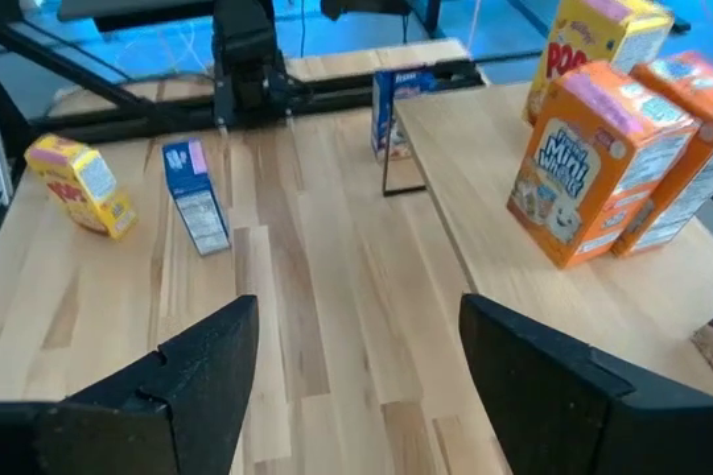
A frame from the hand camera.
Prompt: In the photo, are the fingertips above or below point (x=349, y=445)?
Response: above

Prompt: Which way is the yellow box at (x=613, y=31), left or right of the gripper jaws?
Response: right

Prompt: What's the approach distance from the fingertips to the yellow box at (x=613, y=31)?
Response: around 0.248 m

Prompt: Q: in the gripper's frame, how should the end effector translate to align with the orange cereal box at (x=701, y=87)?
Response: right by 0.209 m; up by 0.051 m

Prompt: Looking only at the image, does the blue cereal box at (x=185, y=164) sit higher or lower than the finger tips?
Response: higher

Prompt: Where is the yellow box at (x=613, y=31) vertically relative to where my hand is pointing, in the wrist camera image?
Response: up by 0.089 m

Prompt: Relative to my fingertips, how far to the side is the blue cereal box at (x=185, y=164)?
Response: left by 0.158 m

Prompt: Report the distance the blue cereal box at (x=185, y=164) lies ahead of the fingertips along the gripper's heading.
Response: around 0.356 m

